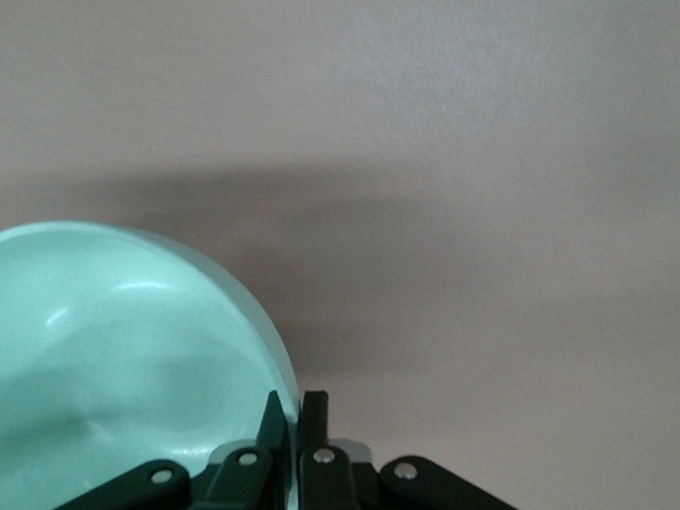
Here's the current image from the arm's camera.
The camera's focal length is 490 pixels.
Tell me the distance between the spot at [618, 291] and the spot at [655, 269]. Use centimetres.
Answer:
2 centimetres.
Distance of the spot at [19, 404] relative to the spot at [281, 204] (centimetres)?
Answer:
13 centimetres.
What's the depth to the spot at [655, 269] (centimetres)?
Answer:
24 centimetres.
